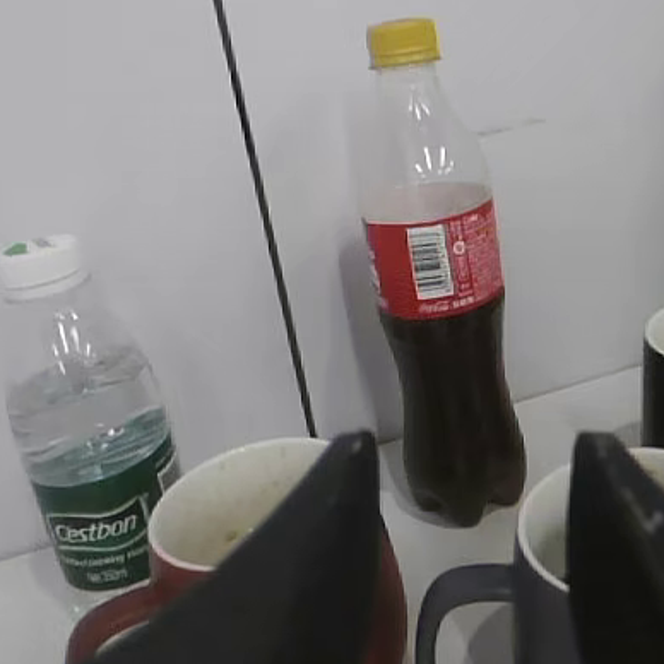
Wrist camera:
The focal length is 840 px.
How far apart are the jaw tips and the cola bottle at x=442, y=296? approx. 0.255 metres
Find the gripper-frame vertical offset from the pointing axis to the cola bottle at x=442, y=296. 0.071 metres down
